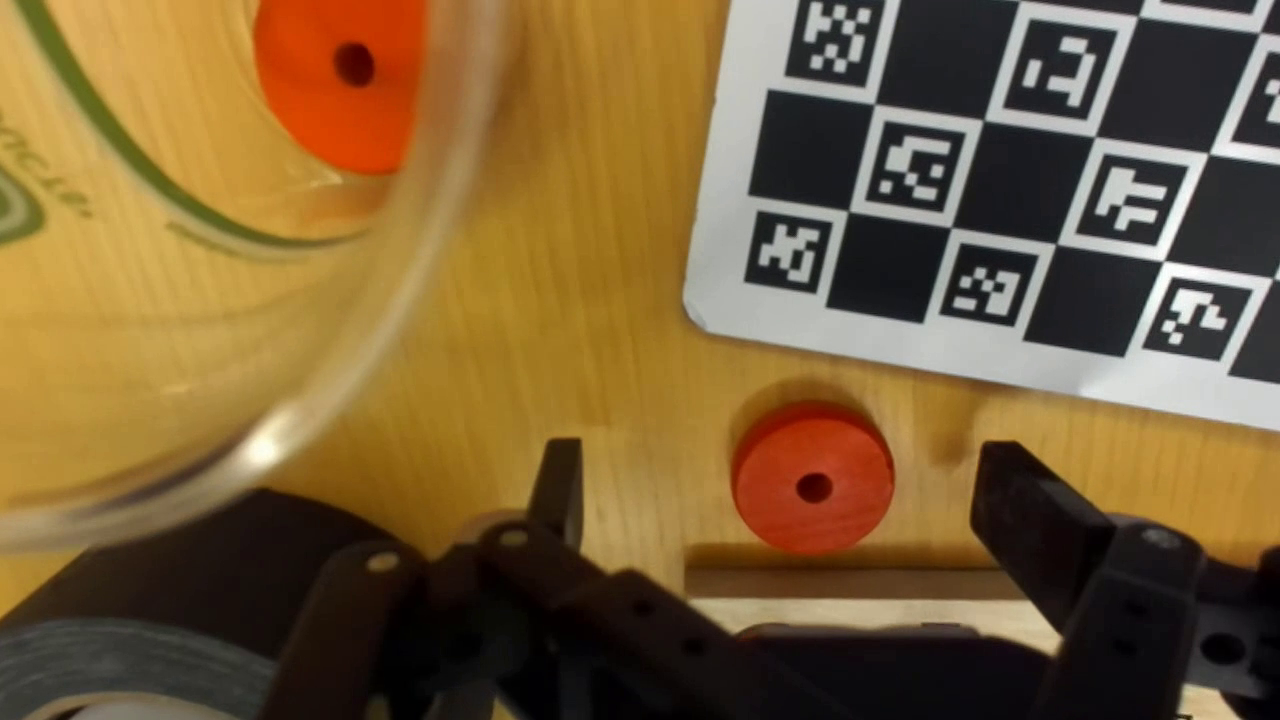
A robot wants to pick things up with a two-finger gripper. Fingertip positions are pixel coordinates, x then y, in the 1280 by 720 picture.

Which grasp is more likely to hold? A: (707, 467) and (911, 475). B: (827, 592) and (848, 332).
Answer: A

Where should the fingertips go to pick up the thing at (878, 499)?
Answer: [[689, 503], [935, 439]]

